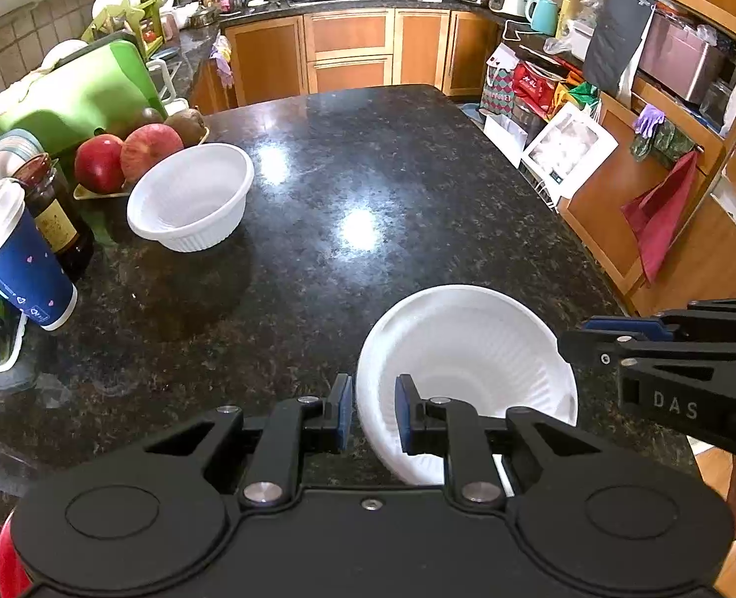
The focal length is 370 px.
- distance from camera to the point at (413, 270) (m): 0.321
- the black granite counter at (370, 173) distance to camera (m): 0.402
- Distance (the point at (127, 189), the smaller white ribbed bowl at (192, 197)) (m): 0.126
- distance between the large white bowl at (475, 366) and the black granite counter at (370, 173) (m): 0.276
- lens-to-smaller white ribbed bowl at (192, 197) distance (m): 0.351
